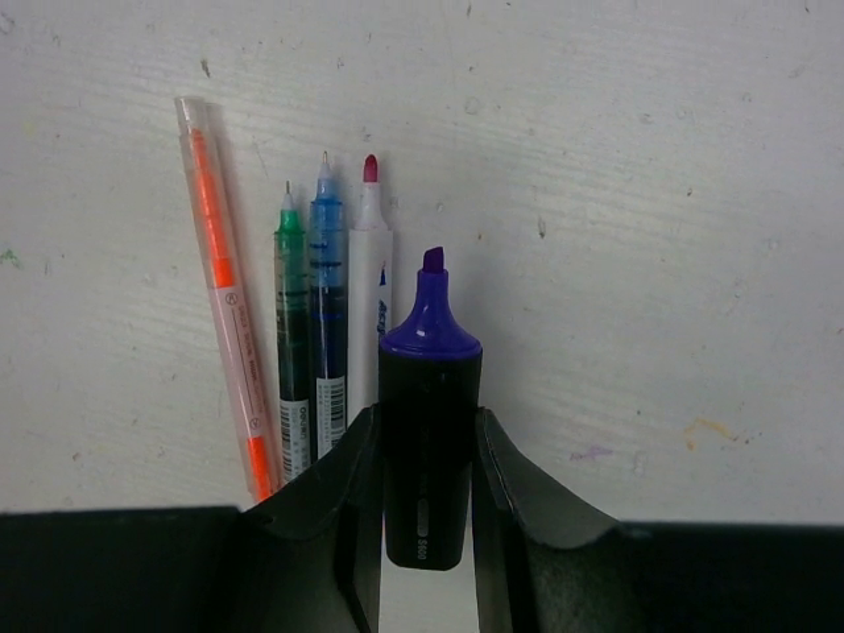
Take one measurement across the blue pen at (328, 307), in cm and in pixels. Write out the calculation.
True size ≈ 1.0 cm
Endpoints: (310, 307), (346, 307)
Size in pixels = 346 - 310 = 36 px
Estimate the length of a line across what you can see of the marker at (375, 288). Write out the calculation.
True size ≈ 1.2 cm
Endpoints: (350, 288), (391, 289)
Size in pixels = sqrt((391 - 350)^2 + (289 - 288)^2) = 41 px
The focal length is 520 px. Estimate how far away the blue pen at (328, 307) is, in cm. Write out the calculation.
Depth = focal length * true size / size in pixels = 520 * 1.0 / 36 = 14.4 cm
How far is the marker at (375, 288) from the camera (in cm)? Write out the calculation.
Depth = focal length * true size / size in pixels = 520 * 1.2 / 41 = 15.2 cm
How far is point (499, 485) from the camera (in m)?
0.091
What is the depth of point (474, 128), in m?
0.145
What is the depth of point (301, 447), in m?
0.162
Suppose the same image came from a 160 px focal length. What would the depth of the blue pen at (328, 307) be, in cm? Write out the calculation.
Depth = focal length * true size / size in pixels = 160 * 1.0 / 36 = 4.4 cm
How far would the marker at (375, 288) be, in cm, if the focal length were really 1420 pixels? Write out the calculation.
Depth = focal length * true size / size in pixels = 1420 * 1.2 / 41 = 41.6 cm
